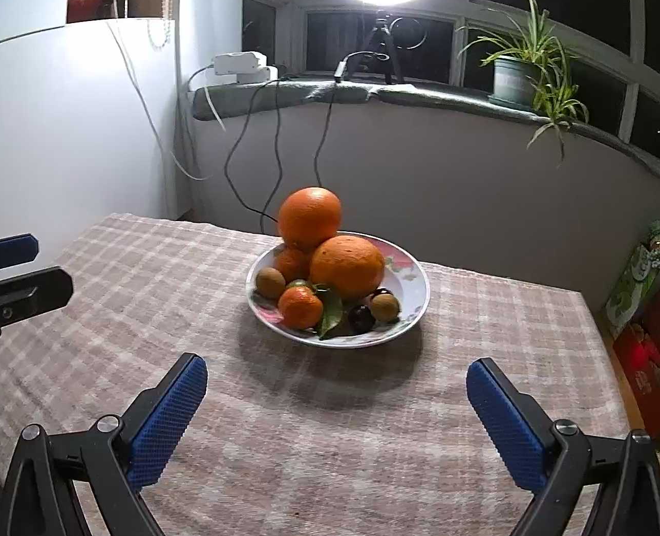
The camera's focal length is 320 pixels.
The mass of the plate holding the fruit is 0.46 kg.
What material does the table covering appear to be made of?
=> Woven fabric
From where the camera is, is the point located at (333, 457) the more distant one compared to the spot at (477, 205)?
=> no
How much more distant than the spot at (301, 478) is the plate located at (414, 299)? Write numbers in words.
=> one hundred sixteen millimetres
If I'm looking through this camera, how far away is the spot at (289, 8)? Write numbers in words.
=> nine hundred ninety-eight millimetres
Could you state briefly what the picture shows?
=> The picture shows a plate of fruit on a cloth-covered table near a windowsill, with gripper fingers visible in the foreground.
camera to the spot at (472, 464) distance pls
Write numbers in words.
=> one hundred eighty millimetres
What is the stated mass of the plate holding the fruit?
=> 0.46 kg
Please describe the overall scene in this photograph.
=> A plate of assorted fruit, including orange citrus fruits and smaller round brown and dark fruits, rests on a table covered with a checked cloth. Behind the table, a potted plant and a lit lamp on a stand occupy a ledge beneath dark windows, with several cables hanging down. Black gripper parts with blue textured pads are visible in the foreground.
